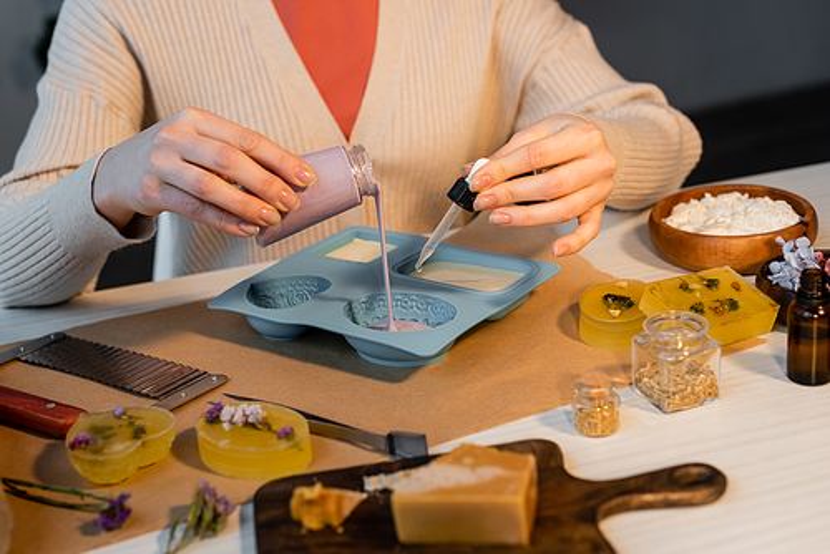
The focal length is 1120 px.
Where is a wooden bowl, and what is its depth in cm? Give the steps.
Position in the image: (726, 244)
Edges: (651, 239), (817, 224)
Apparent size = sqrt((817 - 651)**2 + (239 - 224)**2) = 167 px
Physical size ~ 12.4 cm
Depth = focal length * physical size / apparent size = 1120 * 12.4 / 167 = 83.2 cm
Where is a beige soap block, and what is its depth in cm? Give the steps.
Position in the image: (467, 498)
Edges: (392, 510), (537, 488)
Apparent size = sqrt((537 - 392)**2 + (510 - 488)**2) = 147 px
Physical size ~ 7.5 cm
Depth = focal length * physical size / apparent size = 1120 * 7.5 / 147 = 57.1 cm
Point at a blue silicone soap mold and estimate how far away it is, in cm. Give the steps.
Position in the image: (367, 304)
Edges: (208, 304), (556, 271)
Apparent size = sqrt((556 - 208)**2 + (304 - 271)**2) = 350 px
Physical size ~ 25.2 cm
Depth = focal length * physical size / apparent size = 1120 * 25.2 / 350 = 80.6 cm
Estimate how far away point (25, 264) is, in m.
0.871
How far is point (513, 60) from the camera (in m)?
1.098
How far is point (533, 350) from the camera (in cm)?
76.0
